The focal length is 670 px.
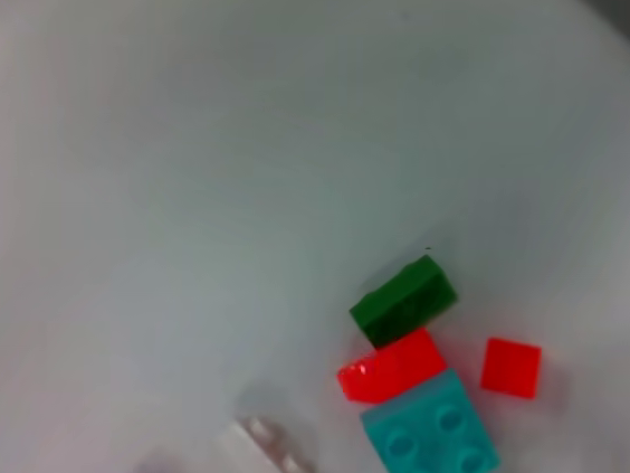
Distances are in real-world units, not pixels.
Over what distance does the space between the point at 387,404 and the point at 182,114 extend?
130mm

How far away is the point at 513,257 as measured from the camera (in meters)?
0.222

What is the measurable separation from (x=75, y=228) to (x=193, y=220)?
1.75 inches

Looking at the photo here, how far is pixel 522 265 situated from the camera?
221mm

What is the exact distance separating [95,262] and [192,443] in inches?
2.89

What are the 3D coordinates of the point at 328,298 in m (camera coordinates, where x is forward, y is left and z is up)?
(0.229, -0.005, -0.021)

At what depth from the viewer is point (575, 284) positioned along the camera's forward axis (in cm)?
21.7

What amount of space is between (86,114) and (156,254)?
64mm

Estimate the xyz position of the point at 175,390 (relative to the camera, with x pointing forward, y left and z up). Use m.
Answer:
(0.230, 0.047, -0.052)

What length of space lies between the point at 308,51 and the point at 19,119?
115 millimetres

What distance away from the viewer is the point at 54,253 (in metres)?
0.250

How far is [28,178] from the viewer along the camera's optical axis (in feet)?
0.850

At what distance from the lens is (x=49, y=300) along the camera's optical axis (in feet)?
0.805

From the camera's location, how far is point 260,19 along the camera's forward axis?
0.850 ft

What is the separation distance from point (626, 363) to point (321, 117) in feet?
0.428

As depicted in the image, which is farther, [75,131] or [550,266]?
[75,131]

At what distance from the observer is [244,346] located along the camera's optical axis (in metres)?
0.230

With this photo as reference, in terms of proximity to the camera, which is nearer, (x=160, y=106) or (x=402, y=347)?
(x=402, y=347)

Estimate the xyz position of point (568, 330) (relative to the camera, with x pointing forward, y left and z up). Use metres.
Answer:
(0.214, -0.080, -0.030)

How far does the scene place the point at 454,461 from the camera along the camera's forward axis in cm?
19.6
